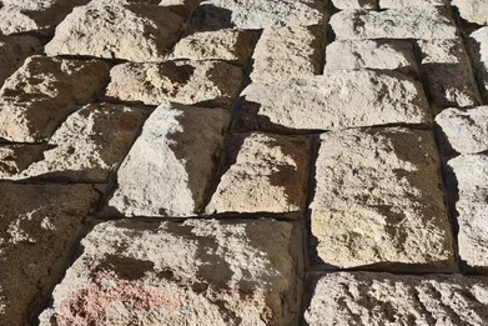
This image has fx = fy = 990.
Need depth of the cracked stone at 176,280 from the camera. I need it in m. Answer in JSON.
Answer:
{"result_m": 1.21}
